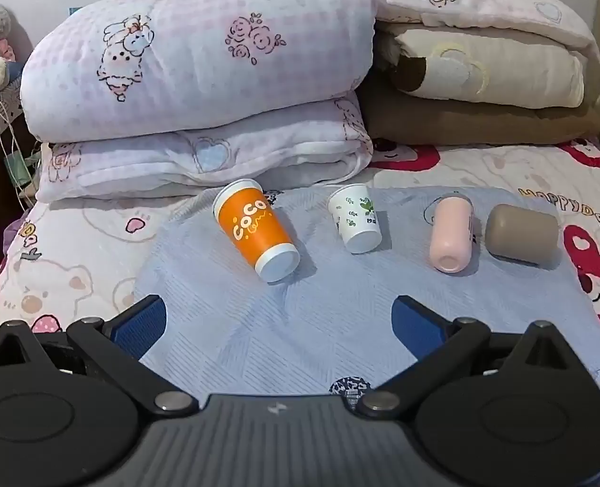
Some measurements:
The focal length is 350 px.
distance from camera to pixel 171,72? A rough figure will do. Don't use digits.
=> Four hundred forty-nine millimetres
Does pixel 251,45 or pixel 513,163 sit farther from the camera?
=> Pixel 513,163
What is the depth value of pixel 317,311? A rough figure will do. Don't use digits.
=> Four hundred thirty-seven millimetres
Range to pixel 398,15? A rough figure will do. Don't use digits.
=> Five hundred twenty-two millimetres
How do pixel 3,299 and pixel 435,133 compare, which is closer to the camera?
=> Pixel 3,299
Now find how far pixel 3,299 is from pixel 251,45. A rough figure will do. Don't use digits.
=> Five hundred ninety-one millimetres
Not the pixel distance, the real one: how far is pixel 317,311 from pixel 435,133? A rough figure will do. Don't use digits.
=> Four hundred fifty-five millimetres
